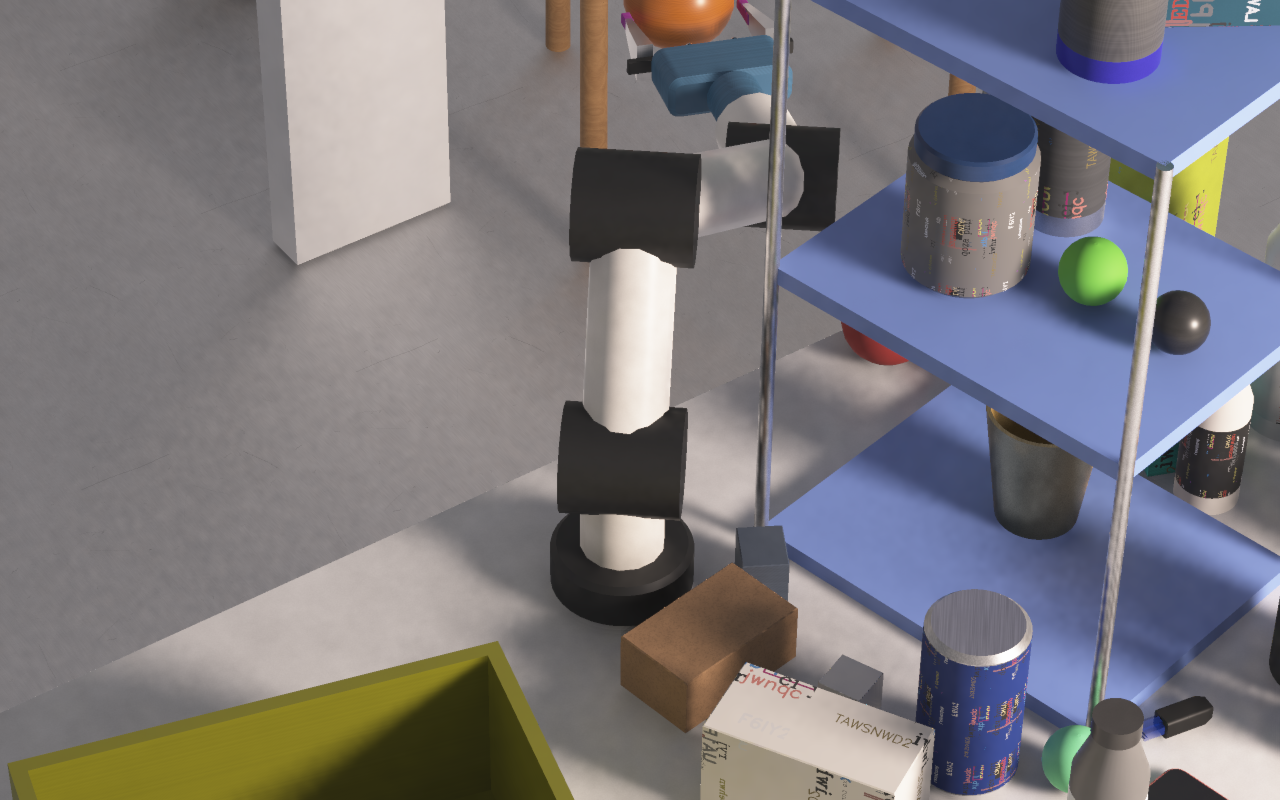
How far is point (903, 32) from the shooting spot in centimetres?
212.7

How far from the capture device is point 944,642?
7.309ft

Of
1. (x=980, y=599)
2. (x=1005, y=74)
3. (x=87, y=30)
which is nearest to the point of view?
(x=1005, y=74)

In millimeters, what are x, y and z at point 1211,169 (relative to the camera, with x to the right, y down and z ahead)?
(402, -162, 2606)

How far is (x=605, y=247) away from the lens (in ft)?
7.620

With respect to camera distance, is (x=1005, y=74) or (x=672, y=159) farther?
(x=672, y=159)

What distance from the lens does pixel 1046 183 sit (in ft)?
7.614

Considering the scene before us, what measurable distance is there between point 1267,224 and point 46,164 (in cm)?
131.0

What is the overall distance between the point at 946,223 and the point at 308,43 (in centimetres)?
155.2

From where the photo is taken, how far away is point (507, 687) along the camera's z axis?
2198mm

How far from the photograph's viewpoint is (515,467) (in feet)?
11.913

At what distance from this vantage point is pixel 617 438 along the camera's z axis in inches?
92.18

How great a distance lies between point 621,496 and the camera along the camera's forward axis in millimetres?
2345

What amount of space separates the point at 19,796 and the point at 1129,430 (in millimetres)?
675

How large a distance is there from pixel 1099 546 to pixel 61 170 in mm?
1824

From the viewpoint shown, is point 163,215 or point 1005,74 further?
point 163,215

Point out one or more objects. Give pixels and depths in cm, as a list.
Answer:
- jar (970,196): 223.6 cm
- box (706,645): 233.4 cm

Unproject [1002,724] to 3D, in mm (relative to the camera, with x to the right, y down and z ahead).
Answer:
(221, 198, 2258)
